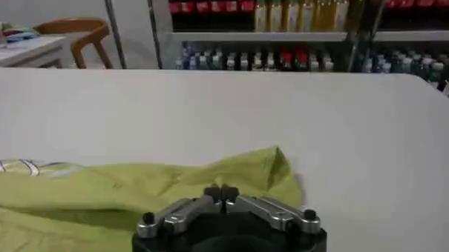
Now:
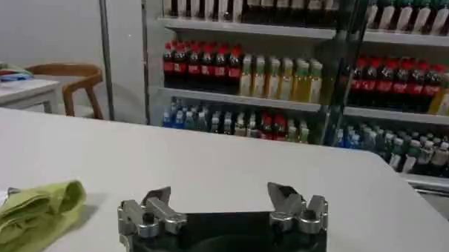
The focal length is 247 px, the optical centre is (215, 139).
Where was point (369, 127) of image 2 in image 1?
[404, 52]
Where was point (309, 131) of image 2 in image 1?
[333, 65]
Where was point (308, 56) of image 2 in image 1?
out of view
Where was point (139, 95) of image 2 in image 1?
[148, 44]
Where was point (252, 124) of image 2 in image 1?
[270, 63]
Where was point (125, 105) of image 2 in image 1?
[136, 57]
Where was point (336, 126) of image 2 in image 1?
[365, 56]
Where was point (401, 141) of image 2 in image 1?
[442, 65]
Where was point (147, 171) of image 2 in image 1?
[162, 115]
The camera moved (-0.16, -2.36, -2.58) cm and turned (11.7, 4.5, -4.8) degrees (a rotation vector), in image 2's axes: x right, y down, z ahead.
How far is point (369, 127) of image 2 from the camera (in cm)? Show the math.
Same point in image 1: (404, 52)
Lens distortion: small
With the camera's turn undone = (404, 52) rotated by (-11.7, -4.5, 4.8) degrees = (372, 122)
Parallax in y = 122 - 127 = -5 px, too small to triangulate
Estimated depth ≈ 136.9 cm
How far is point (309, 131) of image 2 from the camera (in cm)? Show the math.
Same point in image 1: (333, 65)
Lens distortion: small
With the camera's turn undone = (333, 65) rotated by (-11.7, -4.5, 4.8) degrees = (310, 128)
Parallax in y = 128 - 131 = -3 px, too small to triangulate
Estimated depth ≈ 133.9 cm
